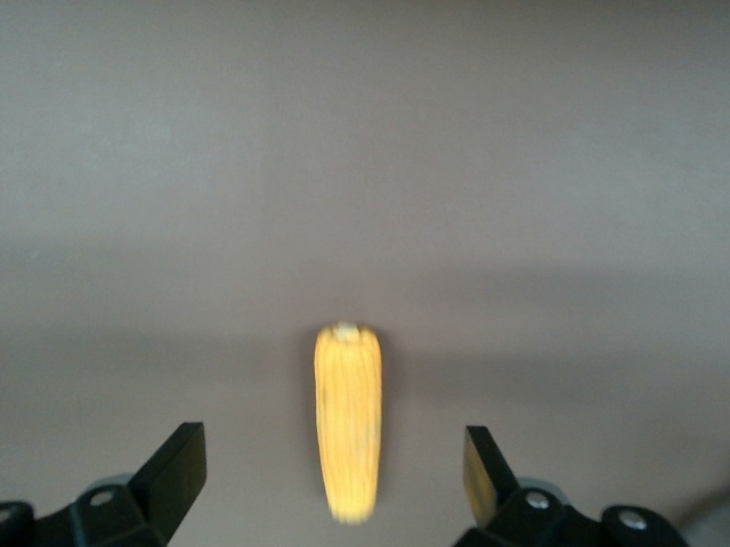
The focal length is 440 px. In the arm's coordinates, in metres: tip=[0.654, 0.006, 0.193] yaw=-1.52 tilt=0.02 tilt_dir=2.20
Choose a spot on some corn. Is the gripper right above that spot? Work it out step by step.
Corn: at (348, 365)
Going straight down, the gripper lands at: (356, 319)
Gap right in the image ~ -0.005 m
Gap up in the image ~ -0.026 m
Image right, in the arm's axes = (cos(yaw), sin(yaw)) = (cos(-1.52), sin(-1.52)) = (0.051, -0.999)
Image up, in the arm's axes = (-sin(yaw), cos(yaw)) = (0.999, 0.051)
Move = gap right * image right + gap up * image up = -0.005 * (0.051, -0.999) + (-0.026) * (0.999, 0.051) = (-0.026, 0.004) m
Goal = tip + move = (0.654, 0.006) + (-0.026, 0.004) = (0.628, 0.010) m
Length of the move = sqrt((-0.026)**2 + 0.004**2) = 0.026 m
Lined up (within 0.02 m)? 0.026 >= 0.02, so no
